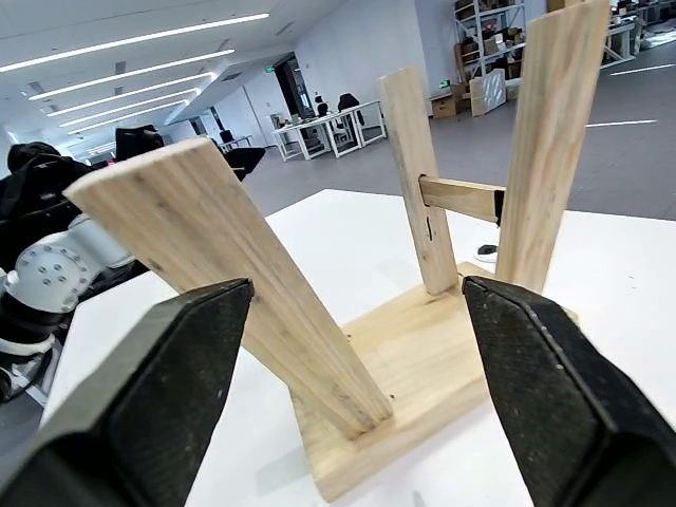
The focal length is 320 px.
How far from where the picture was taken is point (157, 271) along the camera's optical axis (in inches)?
4.71

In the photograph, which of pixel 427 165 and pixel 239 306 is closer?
pixel 239 306

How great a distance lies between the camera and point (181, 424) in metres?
0.064

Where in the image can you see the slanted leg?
(244,275)

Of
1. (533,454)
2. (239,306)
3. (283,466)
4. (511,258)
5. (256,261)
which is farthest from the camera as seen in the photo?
(283,466)

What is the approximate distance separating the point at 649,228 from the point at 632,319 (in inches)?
6.10

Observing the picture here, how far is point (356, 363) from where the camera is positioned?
7.82 inches

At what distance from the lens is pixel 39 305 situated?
12.01 inches

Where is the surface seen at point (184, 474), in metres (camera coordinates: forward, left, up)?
(0.066, 0.033, -0.042)

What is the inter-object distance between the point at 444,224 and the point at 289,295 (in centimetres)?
19.3

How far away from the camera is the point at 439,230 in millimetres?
295

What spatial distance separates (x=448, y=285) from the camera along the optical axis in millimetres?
331

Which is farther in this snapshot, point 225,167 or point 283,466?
point 283,466

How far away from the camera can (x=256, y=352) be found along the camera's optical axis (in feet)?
0.523

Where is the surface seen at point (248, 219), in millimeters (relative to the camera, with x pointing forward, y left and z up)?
(125, 38, 20)

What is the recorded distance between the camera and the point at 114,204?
107 millimetres

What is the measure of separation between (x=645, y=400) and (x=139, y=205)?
13.9 cm

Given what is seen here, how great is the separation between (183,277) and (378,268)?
14.48 inches
